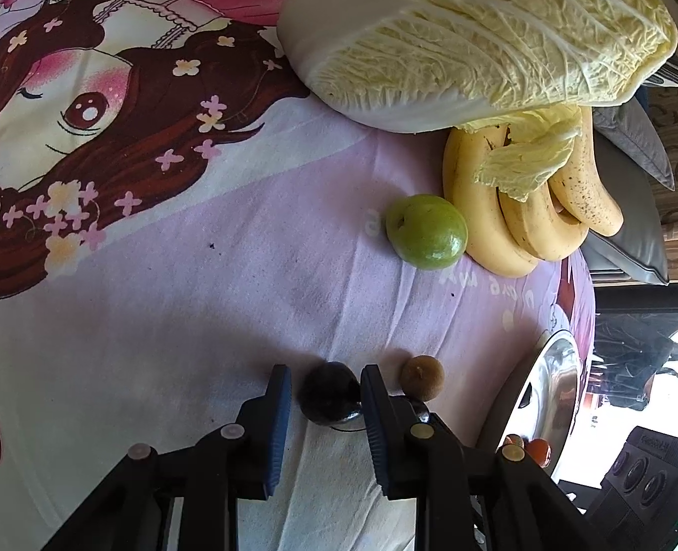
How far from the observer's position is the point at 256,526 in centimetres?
10.8

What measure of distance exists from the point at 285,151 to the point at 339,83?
40 millimetres

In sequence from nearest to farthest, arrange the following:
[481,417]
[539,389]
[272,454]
[272,454]
[481,417]
[539,389]

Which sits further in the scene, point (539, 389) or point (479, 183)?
point (539, 389)

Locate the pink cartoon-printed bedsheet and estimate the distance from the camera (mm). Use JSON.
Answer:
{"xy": [174, 277], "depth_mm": 104}

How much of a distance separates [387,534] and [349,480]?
68mm

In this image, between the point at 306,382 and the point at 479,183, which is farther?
the point at 479,183

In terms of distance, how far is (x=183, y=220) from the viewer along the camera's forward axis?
4.20 inches

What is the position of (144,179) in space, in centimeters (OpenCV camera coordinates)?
(-7.5, -3.9, 9.9)

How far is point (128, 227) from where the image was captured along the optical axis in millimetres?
95

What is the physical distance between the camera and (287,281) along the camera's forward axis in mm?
129

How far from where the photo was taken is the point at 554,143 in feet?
0.308

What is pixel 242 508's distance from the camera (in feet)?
0.347

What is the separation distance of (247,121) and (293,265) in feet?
0.232

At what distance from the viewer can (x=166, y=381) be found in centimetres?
9.8

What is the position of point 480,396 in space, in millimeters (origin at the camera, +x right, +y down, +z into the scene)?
(109, 89, 202)

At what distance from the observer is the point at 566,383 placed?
0.280 metres

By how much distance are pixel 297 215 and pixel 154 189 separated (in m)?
0.062

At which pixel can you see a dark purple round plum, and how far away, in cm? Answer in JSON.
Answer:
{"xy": [328, 392], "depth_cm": 11.7}
